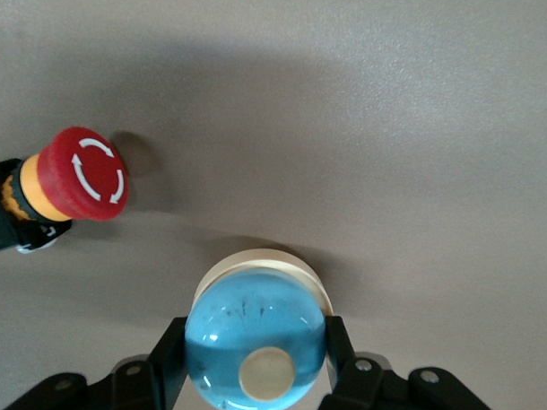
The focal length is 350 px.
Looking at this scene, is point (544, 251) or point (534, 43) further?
point (544, 251)

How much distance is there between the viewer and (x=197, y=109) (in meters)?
0.15

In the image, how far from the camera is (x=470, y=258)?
165 mm

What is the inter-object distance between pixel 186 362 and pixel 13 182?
96 millimetres

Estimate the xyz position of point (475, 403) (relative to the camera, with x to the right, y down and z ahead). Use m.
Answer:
(0.055, 0.053, 0.092)

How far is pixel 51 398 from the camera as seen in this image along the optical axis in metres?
0.10

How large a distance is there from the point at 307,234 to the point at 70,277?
122mm

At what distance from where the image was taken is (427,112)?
0.14m

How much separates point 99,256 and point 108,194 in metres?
0.05

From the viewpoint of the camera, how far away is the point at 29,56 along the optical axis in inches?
5.64

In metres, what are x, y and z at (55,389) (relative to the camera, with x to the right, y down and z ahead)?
(-0.063, 0.054, 0.101)

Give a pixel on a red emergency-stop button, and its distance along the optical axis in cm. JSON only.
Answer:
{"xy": [82, 174], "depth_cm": 13.2}

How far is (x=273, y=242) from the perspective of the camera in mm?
166

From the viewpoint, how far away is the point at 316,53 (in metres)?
0.14

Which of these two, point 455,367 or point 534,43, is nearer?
point 534,43

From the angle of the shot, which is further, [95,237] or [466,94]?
[95,237]

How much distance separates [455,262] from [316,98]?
10.3 centimetres

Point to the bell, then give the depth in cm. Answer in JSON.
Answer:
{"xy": [258, 345], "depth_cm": 12.3}

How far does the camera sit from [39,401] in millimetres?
97
